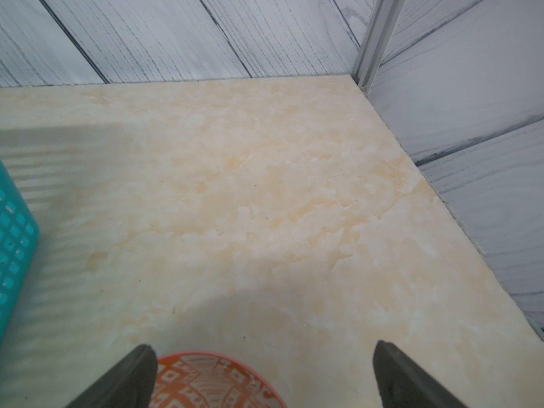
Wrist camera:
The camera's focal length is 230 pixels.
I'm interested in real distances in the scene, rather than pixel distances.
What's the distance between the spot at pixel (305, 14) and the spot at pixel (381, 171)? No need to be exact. That's roughly 0.25 m.
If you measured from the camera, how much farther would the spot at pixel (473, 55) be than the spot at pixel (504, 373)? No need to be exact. 0.11 m behind.
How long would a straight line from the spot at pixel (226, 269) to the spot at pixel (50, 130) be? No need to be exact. Somewhere around 0.27 m.
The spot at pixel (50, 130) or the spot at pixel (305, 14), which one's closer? The spot at pixel (50, 130) is the nearer one.
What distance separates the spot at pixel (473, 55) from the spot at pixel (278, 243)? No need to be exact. It comes to 0.31 m.
